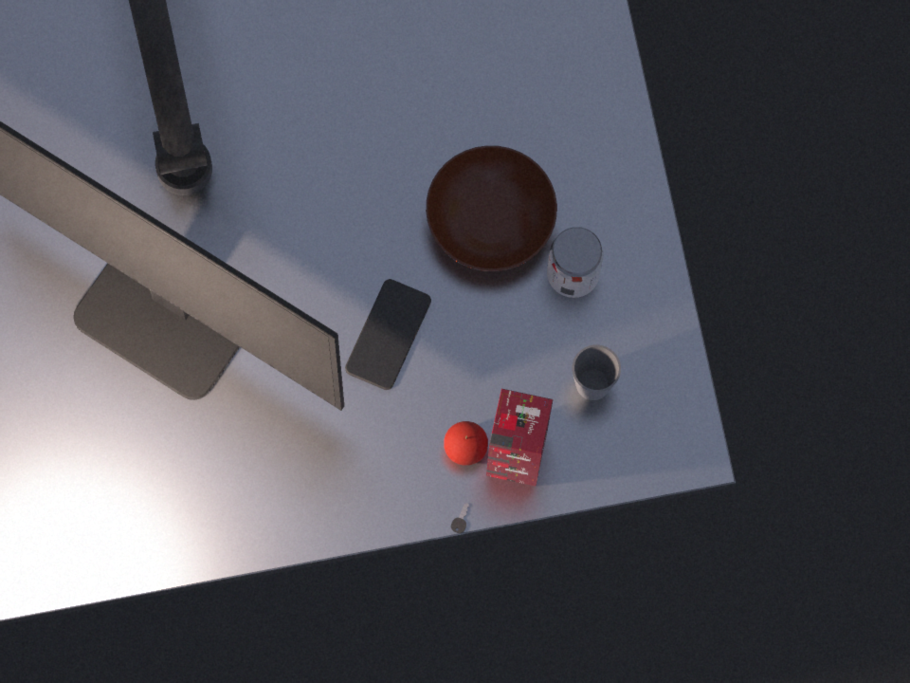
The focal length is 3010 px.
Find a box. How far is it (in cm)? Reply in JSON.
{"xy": [518, 436], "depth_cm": 392.4}
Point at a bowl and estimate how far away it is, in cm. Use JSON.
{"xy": [491, 208], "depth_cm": 420.2}
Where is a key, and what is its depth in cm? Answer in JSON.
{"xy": [460, 521], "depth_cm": 408.4}
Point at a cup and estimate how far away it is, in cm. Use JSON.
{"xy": [595, 371], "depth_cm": 414.1}
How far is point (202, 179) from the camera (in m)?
4.178
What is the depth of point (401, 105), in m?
4.245
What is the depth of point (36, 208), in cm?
402.3
